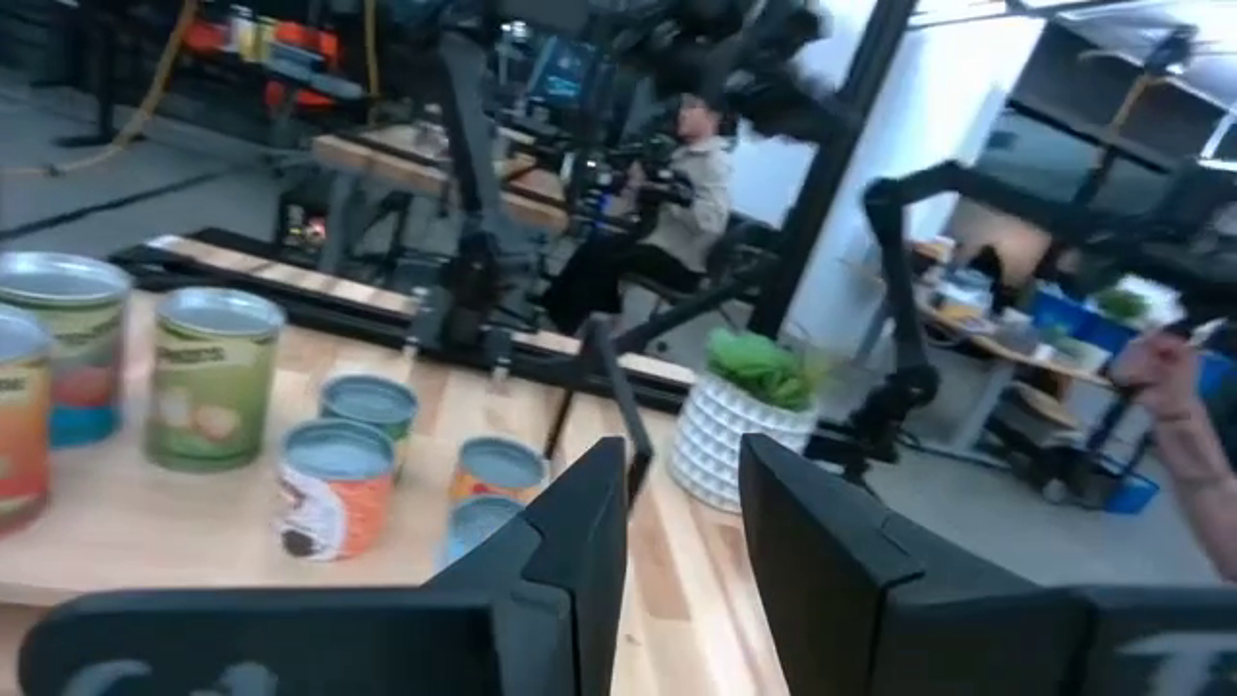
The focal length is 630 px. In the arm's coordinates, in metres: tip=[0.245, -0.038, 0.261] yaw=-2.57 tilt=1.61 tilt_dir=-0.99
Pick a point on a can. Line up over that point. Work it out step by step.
Can: pixel (217, 327)
Where the gripper would land: below the picture
Gap right in the picture ≈ -0.219 m
Gap up in the picture ≈ 0.248 m
Picture right, in the arm's axes = (cos(yaw), sin(yaw)) = (cos(-2.57), sin(-2.57)) = (-0.841, -0.541)
Picture up, in the arm's axes = (-sin(yaw), cos(yaw)) = (0.541, -0.841)
Move = gap right × picture right + gap up × picture up = -0.219 × (-0.841, -0.541) + 0.248 × (0.541, -0.841) = (0.318, -0.090) m
New position = tip + move = (0.245, -0.038) + (0.318, -0.090) = (0.563, -0.128) m
Distance to move = √(0.318² + (-0.090)²) = 0.330 m
Lined up already (within 0.02 m)? 0.330 ≥ 0.02, so no
